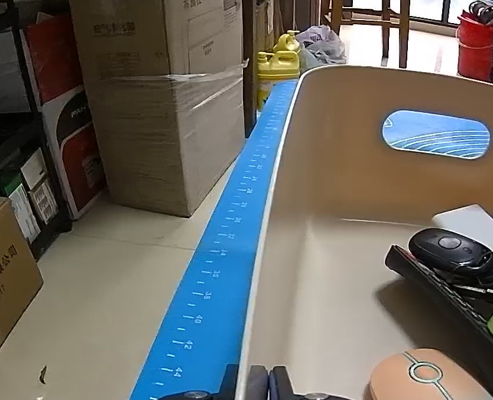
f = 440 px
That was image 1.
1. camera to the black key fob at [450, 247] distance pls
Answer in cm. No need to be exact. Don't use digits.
Twenty-four centimetres.
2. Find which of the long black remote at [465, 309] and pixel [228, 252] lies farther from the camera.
Pixel [228, 252].
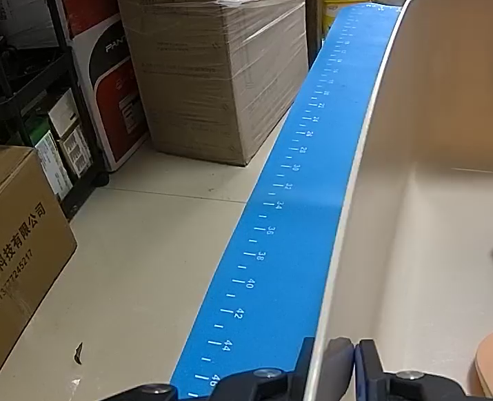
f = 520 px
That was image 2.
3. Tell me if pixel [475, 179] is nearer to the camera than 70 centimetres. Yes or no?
Yes.
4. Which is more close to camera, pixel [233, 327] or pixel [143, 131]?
Pixel [233, 327].
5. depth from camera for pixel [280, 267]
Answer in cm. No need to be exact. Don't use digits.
Twenty-seven centimetres.
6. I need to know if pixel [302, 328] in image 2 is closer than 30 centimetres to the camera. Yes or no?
Yes.
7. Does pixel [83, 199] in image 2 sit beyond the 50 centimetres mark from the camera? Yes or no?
Yes.
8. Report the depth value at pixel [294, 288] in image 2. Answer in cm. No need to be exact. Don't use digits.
Twenty-six centimetres.
